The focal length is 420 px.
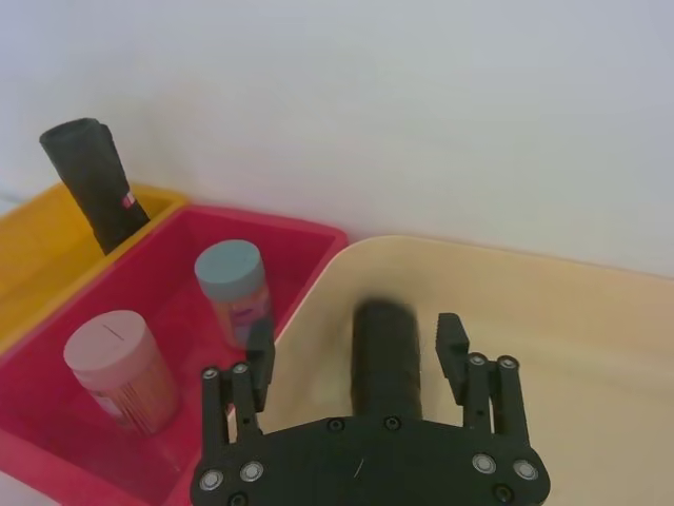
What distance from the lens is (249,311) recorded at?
317 millimetres

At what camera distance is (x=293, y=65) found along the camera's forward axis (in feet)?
0.979

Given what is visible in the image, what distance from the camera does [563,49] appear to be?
0.722 feet

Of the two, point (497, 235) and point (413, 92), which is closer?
point (413, 92)

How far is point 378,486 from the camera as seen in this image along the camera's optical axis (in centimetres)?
9.5

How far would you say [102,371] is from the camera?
245 millimetres

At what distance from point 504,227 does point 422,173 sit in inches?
2.81

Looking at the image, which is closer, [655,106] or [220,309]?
[655,106]

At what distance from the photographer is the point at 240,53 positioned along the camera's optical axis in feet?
1.016

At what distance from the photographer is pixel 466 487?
9.3 cm

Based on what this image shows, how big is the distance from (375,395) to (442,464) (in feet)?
0.564

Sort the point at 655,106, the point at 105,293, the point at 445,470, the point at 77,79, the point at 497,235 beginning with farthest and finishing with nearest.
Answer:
the point at 77,79 → the point at 105,293 → the point at 497,235 → the point at 655,106 → the point at 445,470

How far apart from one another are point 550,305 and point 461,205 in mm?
100

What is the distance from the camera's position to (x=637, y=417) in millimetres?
263

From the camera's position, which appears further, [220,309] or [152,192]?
[152,192]

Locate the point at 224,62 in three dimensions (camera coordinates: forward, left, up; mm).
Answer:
(321, 89, 148)

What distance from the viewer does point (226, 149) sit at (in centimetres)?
37.7

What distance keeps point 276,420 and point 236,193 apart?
0.738 feet

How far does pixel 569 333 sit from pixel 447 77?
0.677 feet

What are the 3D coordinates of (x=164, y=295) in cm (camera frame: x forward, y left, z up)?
(39.4, 16.6, -4.1)

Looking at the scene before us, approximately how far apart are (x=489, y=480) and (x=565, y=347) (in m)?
0.252

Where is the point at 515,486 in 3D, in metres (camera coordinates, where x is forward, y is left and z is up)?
(0.093, -0.040, -0.053)

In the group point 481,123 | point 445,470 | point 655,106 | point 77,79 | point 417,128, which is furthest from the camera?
point 77,79
